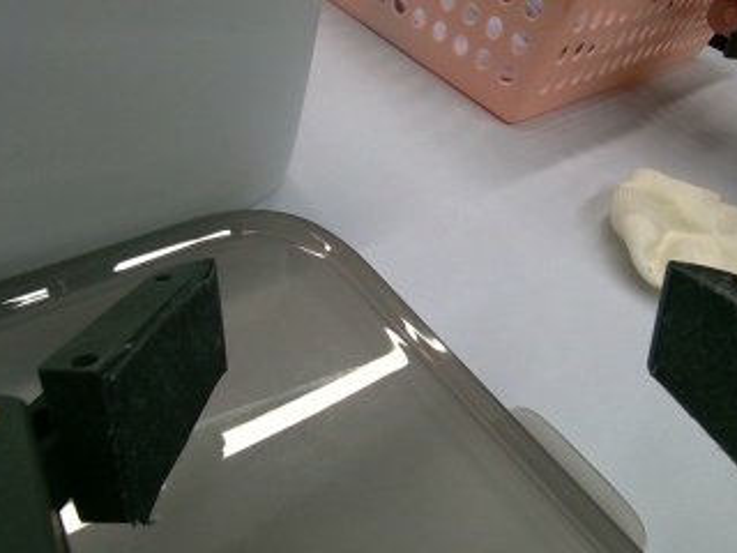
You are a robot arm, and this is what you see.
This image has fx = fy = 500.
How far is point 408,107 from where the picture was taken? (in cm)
~24.2 cm
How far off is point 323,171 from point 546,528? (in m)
~0.141 m
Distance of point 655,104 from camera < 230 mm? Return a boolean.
False
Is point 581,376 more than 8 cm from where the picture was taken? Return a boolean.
True
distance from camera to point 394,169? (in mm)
~207 mm
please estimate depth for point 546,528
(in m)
~0.120 m
